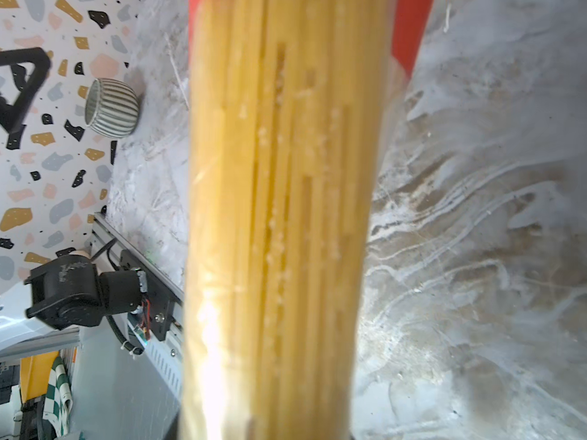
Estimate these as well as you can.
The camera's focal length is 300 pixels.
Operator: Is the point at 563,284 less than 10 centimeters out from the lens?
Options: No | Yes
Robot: No
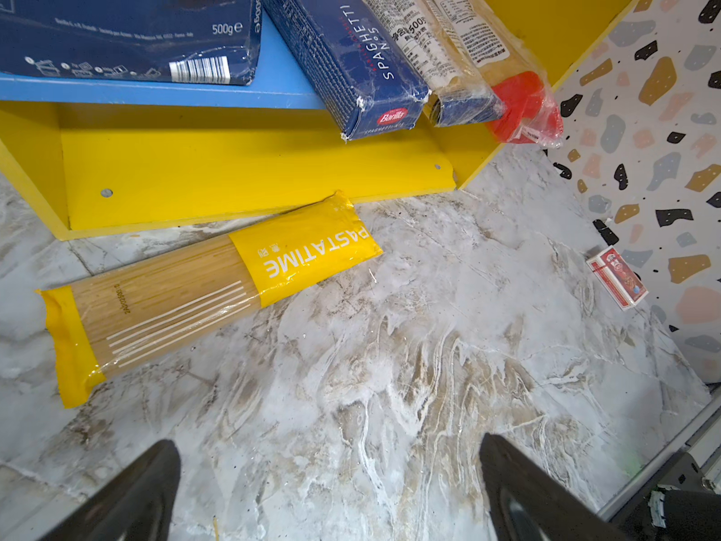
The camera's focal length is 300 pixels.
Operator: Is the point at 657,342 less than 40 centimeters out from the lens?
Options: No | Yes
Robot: No
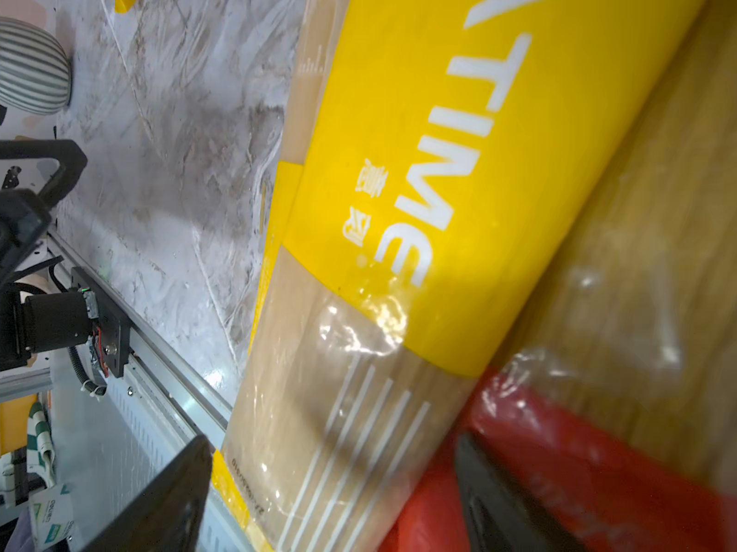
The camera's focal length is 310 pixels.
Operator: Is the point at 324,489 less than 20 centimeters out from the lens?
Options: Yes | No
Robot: Yes
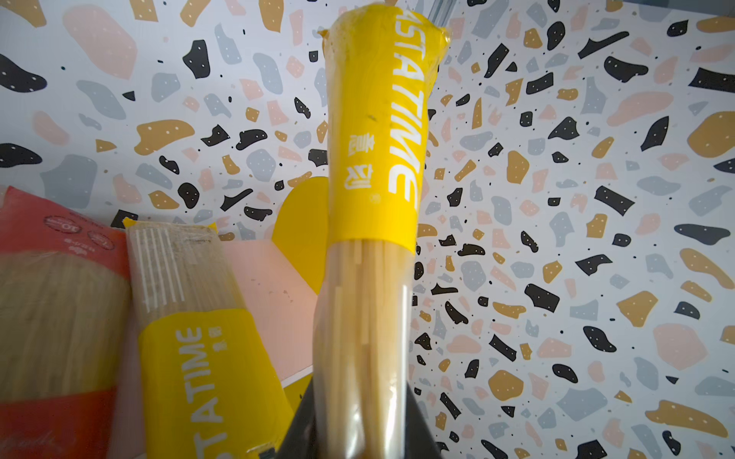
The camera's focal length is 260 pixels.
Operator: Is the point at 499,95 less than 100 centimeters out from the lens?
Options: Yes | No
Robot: Yes
